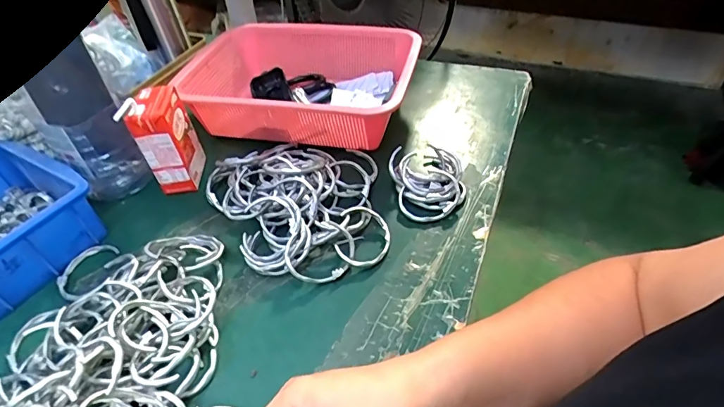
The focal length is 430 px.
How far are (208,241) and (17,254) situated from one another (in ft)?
0.550

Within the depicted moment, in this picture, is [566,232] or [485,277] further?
[566,232]

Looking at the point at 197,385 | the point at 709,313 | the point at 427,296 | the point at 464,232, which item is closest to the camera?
the point at 709,313

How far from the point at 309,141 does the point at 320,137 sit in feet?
0.052

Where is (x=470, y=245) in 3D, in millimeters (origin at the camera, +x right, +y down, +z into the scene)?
(109, 42, 434)

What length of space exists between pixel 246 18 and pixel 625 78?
201.9 cm

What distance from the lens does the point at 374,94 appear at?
59.6 centimetres

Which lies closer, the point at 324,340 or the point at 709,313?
the point at 709,313

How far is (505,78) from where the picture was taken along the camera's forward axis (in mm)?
646

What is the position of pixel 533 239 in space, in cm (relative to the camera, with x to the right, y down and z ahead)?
(53.0, 11.2, 134.1)

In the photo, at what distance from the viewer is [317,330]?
0.378 metres

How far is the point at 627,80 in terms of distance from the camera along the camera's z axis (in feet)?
6.809

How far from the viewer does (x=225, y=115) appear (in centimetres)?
54.1

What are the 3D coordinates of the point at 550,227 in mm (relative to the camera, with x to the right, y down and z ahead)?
(643, 83, 1480)

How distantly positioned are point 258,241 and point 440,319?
0.656 feet

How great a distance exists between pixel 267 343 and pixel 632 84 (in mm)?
2272

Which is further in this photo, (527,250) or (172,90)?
(527,250)

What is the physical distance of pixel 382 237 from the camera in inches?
17.56

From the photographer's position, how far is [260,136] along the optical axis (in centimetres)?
56.4

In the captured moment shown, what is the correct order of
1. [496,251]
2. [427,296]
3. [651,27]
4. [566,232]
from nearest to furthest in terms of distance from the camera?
[427,296], [496,251], [566,232], [651,27]

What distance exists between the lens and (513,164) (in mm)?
1605

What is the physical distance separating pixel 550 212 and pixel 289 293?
1.325 meters

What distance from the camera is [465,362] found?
24.8 cm
